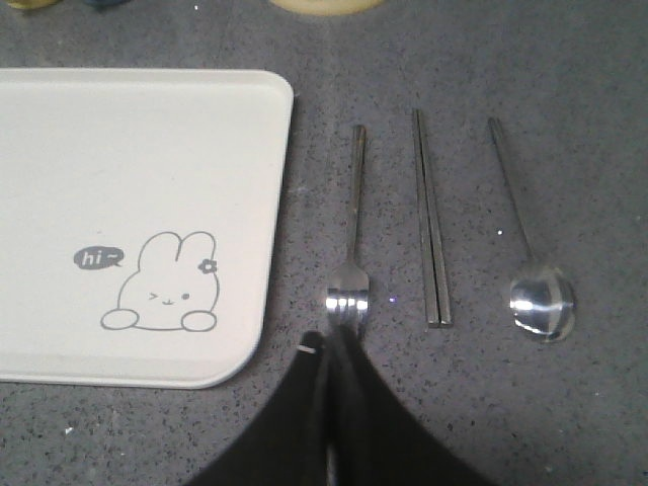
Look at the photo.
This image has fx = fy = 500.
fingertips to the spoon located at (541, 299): 0.21m
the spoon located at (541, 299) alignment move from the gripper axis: right 0.12m; down 0.07m
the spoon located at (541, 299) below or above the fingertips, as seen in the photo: above
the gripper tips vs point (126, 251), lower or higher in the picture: lower
